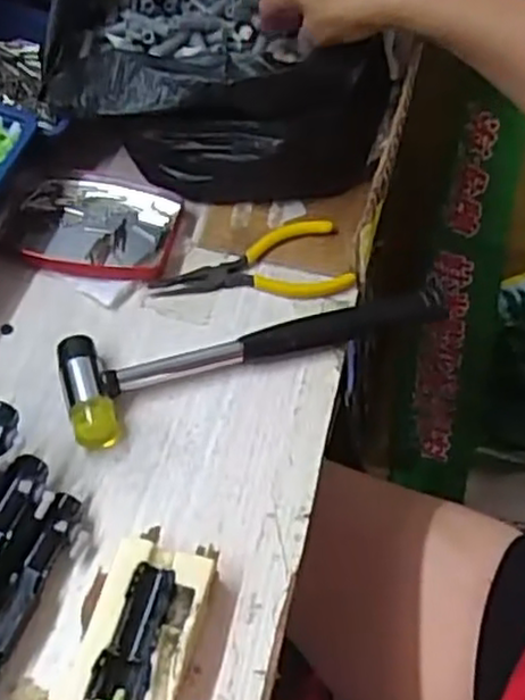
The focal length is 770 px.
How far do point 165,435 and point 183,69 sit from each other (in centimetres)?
22.4

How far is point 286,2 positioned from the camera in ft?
1.56

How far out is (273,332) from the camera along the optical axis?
461 mm

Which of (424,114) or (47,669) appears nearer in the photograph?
(47,669)

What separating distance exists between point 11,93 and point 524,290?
0.48 metres

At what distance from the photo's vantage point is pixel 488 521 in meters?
0.56

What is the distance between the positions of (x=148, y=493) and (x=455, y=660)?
0.24m

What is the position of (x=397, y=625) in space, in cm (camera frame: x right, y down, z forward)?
(9.3, 19.1, 57.7)

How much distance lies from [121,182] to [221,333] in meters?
0.14

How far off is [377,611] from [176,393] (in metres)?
0.25

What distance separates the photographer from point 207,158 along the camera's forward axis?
501mm

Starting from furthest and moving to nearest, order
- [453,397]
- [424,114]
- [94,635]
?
1. [453,397]
2. [424,114]
3. [94,635]

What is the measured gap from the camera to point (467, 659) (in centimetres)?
50.9

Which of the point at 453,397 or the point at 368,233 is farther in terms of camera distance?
the point at 453,397

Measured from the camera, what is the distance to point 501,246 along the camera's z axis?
0.69m

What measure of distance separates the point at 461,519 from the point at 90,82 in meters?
0.39

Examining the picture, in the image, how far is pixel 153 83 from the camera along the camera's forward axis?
45.9 centimetres

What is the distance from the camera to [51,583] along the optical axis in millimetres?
377

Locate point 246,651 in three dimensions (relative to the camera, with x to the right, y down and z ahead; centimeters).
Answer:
(-0.8, 13.6, 37.1)

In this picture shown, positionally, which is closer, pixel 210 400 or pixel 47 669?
pixel 47 669

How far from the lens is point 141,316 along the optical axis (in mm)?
472

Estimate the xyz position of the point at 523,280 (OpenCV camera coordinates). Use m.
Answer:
(0.235, -0.065, 0.709)

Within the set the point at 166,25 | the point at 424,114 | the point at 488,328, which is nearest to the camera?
the point at 166,25
